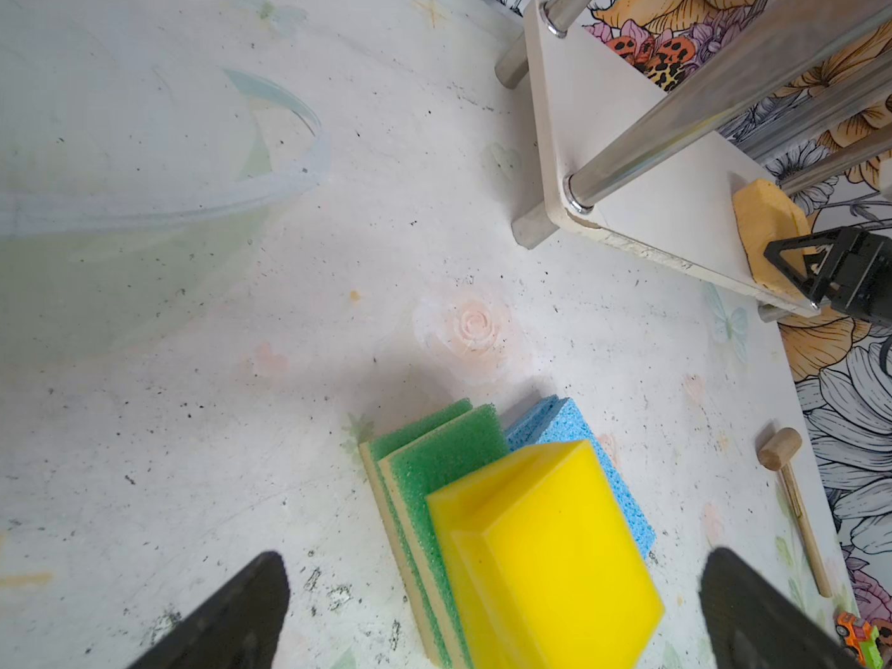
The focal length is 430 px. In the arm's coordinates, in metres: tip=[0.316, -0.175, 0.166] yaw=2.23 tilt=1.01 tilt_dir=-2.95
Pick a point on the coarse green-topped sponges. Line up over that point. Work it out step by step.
Coarse green-topped sponges: pixel (437, 454)
Going straight down, the gripper lands at: (310, 550)
Error right in the image ≈ 0.045 m
Error up in the image ≈ 0.041 m
Image right, in the arm's axes = (cos(yaw), sin(yaw)) = (cos(2.23), sin(2.23)) = (-0.612, 0.790)
Image up, in the arm's axes = (-sin(yaw), cos(yaw)) = (-0.790, -0.612)
Move = error right × image right + error up × image up = 0.045 × (-0.612, 0.790) + 0.041 × (-0.790, -0.612) = (-0.060, 0.010) m
Goal = tip + move = (0.316, -0.175) + (-0.060, 0.010) = (0.256, -0.165) m
Distance to move = √((-0.060)² + 0.010²) = 0.061 m
Lined up to begin with (within 0.02 m)? 0.061 ≥ 0.02, so no
